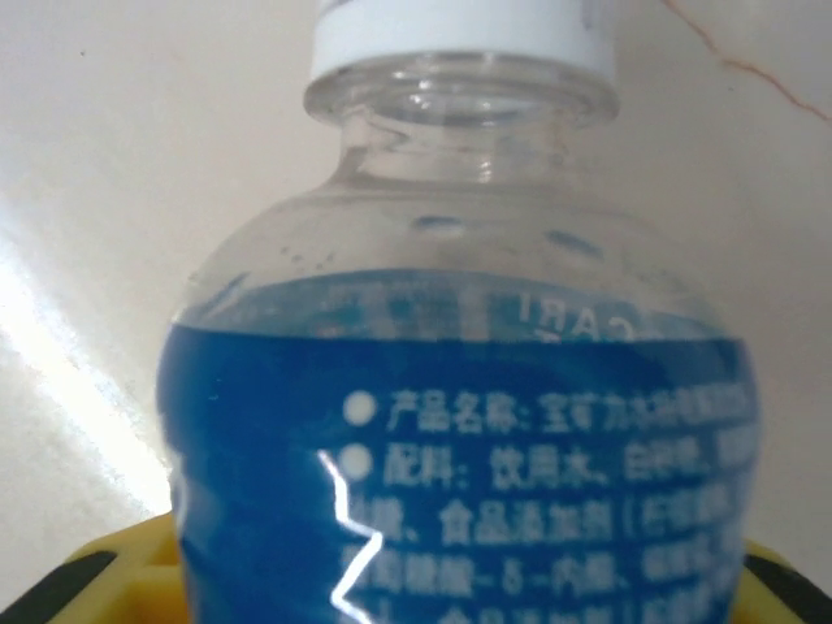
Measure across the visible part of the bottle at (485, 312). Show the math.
Physical size ~ 10.6 cm
Endpoints: (181, 312), (714, 312)
Size in pixels = 714 - 181 = 533 px
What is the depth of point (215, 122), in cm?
9.6
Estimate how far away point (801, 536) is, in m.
0.113
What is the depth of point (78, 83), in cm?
9.4
